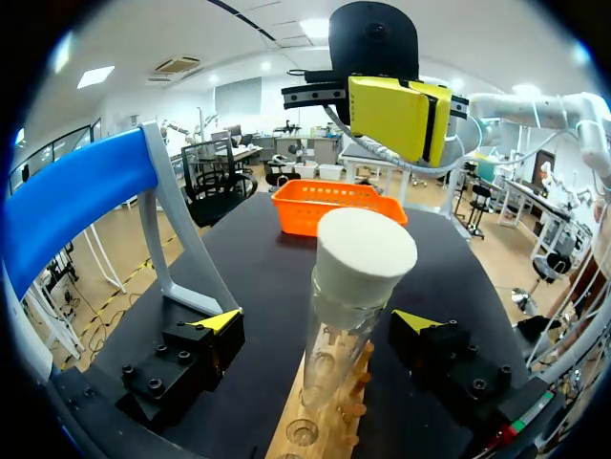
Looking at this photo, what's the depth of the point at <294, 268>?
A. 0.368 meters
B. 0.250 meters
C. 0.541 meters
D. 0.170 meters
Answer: A
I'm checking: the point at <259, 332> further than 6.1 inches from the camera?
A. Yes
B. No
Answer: A
